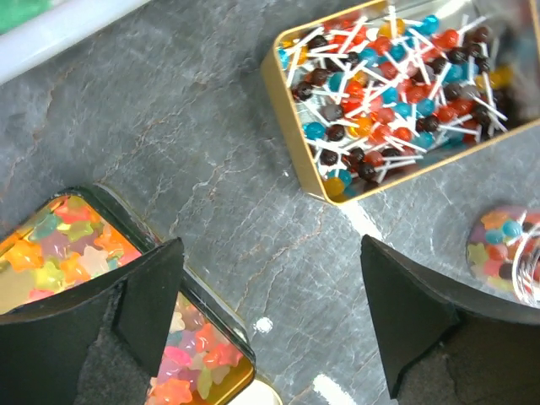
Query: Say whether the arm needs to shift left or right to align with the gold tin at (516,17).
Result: Right!
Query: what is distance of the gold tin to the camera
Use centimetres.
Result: The depth is 24.3 centimetres.
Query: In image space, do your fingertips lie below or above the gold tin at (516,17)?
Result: The fingertips appear below the gold tin at (516,17) in the 2D image.
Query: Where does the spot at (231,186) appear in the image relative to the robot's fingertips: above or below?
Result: The spot at (231,186) appears above the robot's fingertips in the image.
